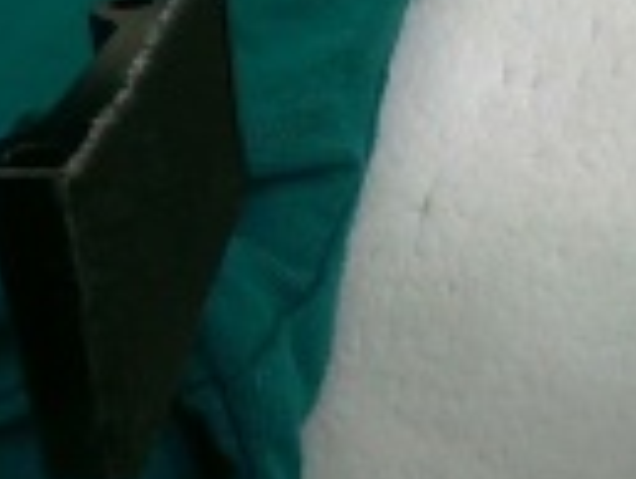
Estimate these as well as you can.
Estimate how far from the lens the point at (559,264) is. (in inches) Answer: The depth is 5.0 in.
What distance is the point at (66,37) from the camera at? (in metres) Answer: I'd say 0.148 m.
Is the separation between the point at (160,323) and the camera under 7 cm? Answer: No.
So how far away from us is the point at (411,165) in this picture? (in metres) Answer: Maybe 0.136 m.
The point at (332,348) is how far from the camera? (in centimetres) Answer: Looks like 12.2 cm.
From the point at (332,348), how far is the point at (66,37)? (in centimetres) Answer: About 5.9 cm, straight-line.
